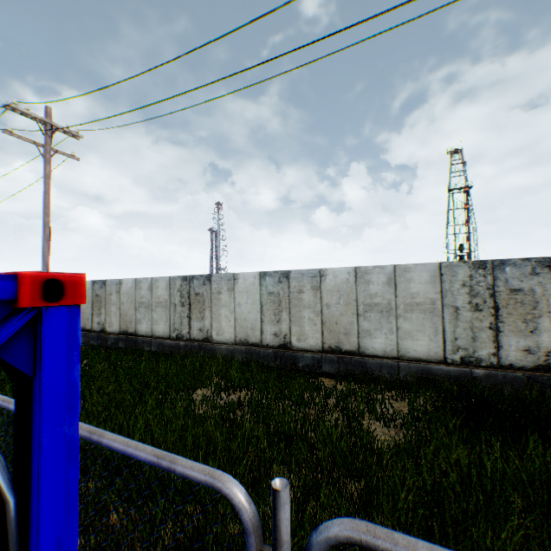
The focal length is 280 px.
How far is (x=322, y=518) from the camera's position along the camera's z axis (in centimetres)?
333

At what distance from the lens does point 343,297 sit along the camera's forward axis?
9403mm

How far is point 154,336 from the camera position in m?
13.4

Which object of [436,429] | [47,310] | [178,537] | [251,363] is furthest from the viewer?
[251,363]

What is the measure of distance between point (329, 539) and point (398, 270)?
863 cm

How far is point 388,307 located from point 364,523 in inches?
336

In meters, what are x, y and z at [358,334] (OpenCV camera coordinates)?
(2.73, 1.97, 9.14)

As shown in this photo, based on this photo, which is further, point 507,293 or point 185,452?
point 507,293

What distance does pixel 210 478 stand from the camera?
1.14 m

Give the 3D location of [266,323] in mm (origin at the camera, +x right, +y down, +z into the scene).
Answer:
(-346, 1874, 10691)

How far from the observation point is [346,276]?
9.37m

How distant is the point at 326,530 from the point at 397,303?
8535 mm

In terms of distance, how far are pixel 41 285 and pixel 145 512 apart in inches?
167

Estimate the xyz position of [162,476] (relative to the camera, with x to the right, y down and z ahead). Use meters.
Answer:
(-1.80, 3.21, 4.40)

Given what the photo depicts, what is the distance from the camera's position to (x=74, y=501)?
3.65 feet

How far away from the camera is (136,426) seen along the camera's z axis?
5998 millimetres

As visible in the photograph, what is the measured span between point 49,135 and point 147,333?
896 cm

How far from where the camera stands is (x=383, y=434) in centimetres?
586

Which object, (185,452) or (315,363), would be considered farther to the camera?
(315,363)

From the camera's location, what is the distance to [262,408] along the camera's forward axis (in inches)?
261

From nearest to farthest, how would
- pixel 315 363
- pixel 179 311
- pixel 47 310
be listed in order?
pixel 47 310 < pixel 315 363 < pixel 179 311

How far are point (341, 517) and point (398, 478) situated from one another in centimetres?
390

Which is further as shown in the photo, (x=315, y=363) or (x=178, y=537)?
(x=315, y=363)
